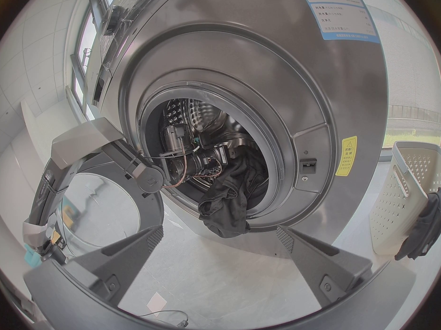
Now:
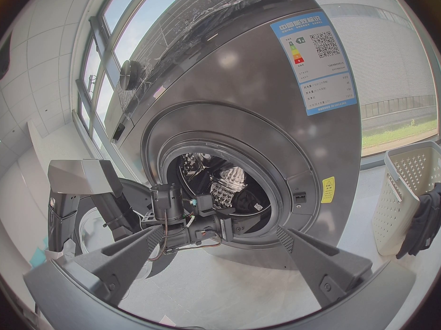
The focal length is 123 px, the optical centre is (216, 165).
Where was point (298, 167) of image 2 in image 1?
[311, 119]
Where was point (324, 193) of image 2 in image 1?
[342, 160]
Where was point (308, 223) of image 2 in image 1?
[312, 204]
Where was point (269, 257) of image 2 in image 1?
[259, 241]
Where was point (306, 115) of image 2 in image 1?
[322, 40]
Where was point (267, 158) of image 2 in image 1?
[269, 102]
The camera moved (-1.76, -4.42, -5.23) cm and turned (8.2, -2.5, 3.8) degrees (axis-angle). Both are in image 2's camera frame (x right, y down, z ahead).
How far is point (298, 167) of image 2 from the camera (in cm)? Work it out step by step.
Same point in image 1: (311, 119)
Lens distortion: too large to triangulate
Estimated depth: about 16.0 cm
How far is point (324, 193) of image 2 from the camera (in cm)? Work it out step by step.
Same point in image 1: (342, 160)
Lens distortion: too large to triangulate
Estimated depth: about 15.3 cm
